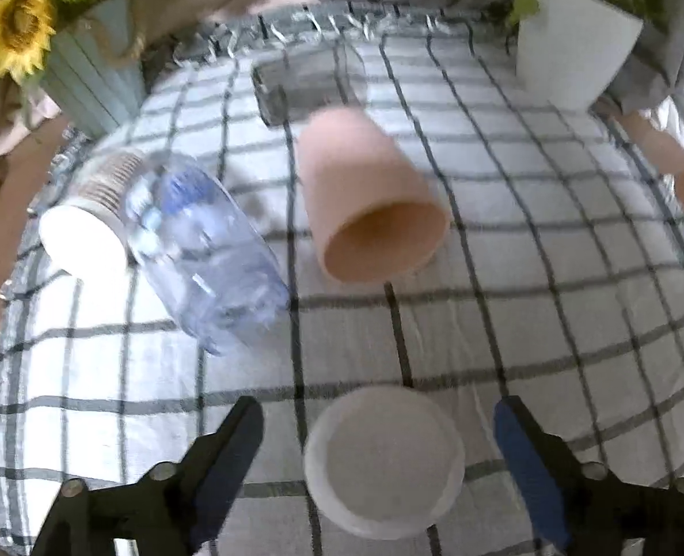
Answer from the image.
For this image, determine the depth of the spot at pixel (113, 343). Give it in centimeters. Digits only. 20.5
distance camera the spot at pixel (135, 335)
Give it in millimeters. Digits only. 208
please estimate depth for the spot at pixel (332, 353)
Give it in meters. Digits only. 0.197
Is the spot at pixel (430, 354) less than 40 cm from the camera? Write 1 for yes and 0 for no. 1
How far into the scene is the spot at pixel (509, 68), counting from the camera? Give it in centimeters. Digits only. 36.8
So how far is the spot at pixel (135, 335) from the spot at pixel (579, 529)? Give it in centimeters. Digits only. 24.8
